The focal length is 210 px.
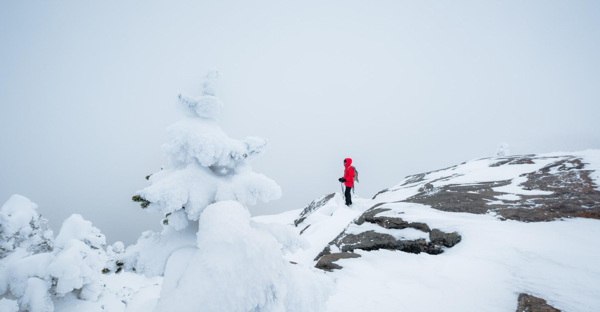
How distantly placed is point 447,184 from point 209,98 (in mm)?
11985

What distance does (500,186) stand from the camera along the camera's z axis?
9055 mm

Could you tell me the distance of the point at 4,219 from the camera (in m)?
12.5

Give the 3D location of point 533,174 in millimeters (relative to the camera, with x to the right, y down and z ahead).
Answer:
(10174, 822, 9297)

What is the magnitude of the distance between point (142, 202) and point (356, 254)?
539 cm

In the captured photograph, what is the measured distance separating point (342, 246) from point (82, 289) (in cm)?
1612

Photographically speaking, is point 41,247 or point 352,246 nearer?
point 352,246

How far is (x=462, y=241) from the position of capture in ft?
17.2

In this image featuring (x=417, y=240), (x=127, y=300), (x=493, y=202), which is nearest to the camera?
(x=417, y=240)

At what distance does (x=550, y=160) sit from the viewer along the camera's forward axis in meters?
10.9

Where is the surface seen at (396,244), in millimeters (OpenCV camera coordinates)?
(2676, 2467, 5953)

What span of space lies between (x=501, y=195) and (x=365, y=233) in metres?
5.30

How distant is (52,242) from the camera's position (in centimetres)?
1537

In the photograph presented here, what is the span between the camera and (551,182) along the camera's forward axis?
307 inches

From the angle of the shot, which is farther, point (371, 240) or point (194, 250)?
point (371, 240)

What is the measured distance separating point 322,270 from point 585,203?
275 inches

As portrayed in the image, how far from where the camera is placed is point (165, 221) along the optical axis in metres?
3.93

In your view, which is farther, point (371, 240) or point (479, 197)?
point (479, 197)

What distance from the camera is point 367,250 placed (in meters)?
6.24

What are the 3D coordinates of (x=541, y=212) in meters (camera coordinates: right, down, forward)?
(6.27, 1.47, 5.55)

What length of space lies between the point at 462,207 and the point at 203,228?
7846 millimetres

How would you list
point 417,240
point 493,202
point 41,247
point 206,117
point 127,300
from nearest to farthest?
point 206,117 → point 417,240 → point 493,202 → point 41,247 → point 127,300

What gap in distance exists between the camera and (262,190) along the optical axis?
11.9ft
